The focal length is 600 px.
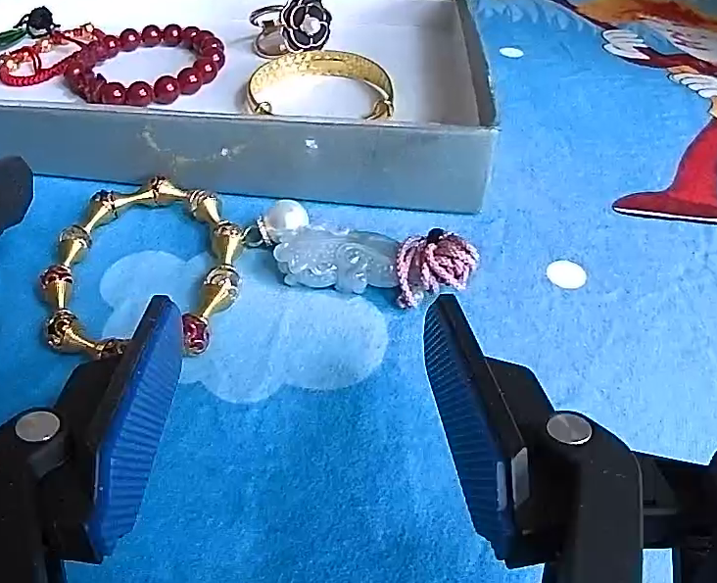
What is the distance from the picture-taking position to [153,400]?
101mm

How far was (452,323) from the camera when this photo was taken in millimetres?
113

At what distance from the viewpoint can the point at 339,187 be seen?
0.638 feet

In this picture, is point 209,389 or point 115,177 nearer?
point 209,389

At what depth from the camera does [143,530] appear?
0.387ft

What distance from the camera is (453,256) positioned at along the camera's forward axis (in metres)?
0.161

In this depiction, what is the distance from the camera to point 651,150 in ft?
0.775

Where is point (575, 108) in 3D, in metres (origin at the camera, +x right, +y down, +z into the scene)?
(0.102, -0.081, 0.259)

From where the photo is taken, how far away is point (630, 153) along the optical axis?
234mm

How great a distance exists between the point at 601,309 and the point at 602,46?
0.741ft

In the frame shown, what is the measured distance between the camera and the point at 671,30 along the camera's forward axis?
35.2cm

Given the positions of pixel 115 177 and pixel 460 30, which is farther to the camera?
pixel 460 30

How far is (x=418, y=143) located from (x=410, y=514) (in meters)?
0.108

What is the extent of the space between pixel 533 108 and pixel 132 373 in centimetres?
22.3

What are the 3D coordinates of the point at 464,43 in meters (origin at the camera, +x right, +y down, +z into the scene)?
(0.051, -0.113, 0.261)

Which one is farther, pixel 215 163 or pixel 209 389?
pixel 215 163

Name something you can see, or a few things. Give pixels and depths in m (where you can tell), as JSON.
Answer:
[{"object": "red bead bracelet", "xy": [148, 61]}, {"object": "gold link bracelet", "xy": [143, 262]}, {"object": "grey tray", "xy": [163, 149], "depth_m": 0.188}, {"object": "flower ring", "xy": [300, 22]}, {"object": "gold bangle", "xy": [319, 95]}]

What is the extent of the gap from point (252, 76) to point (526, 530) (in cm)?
21.6
